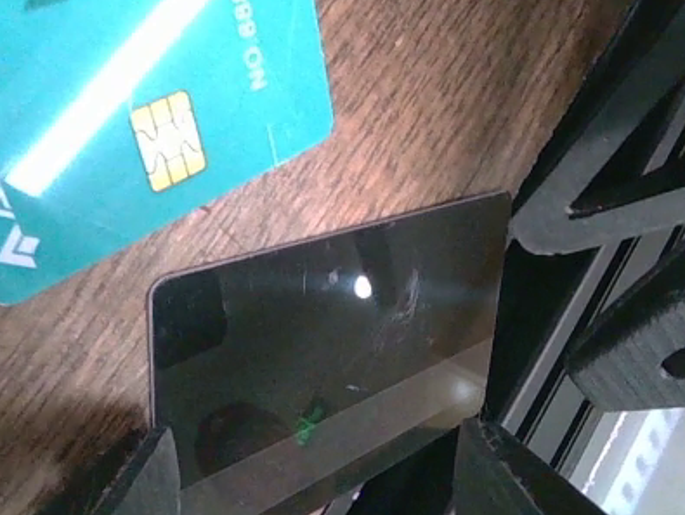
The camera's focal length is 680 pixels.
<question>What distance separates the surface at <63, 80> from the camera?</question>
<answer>Its depth is about 2.8 inches.</answer>
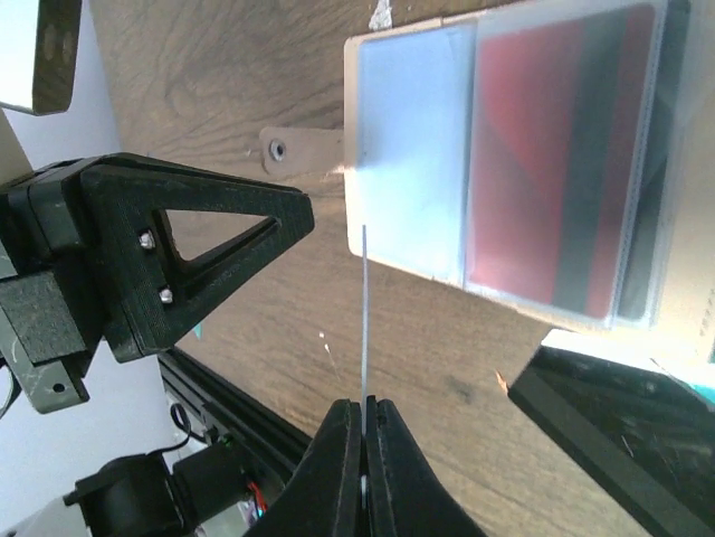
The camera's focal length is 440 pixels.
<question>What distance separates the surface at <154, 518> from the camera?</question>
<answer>Its depth is about 14.1 inches.</answer>
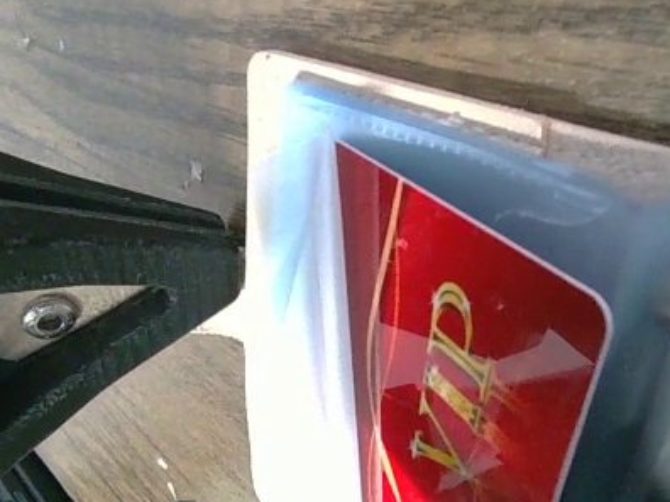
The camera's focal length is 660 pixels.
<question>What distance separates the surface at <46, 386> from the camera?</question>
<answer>Its depth is about 4.8 inches.</answer>
